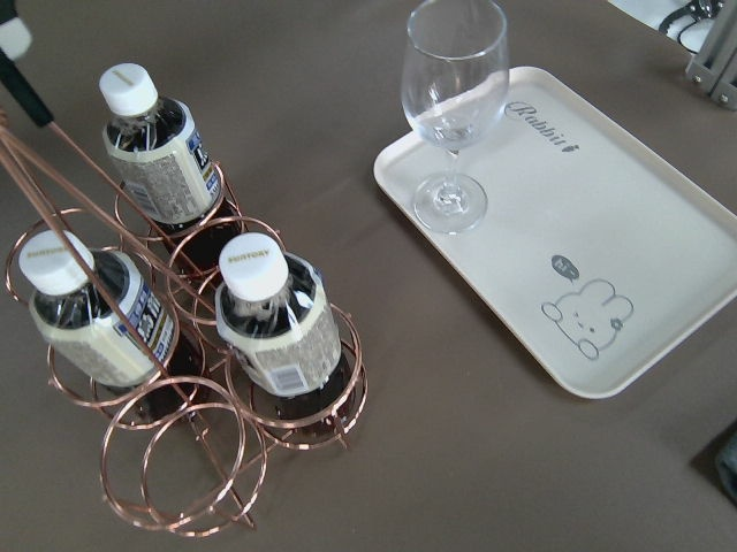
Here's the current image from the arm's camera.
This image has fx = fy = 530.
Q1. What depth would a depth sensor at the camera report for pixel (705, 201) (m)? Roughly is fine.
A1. about 0.48 meters

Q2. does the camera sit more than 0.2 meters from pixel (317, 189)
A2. yep

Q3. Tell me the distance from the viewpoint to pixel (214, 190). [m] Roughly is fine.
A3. about 0.41 meters

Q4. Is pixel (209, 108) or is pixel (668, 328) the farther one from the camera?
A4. pixel (209, 108)

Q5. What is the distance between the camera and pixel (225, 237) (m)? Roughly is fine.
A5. about 0.45 meters

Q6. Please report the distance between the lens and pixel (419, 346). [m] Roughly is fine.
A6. about 0.46 meters

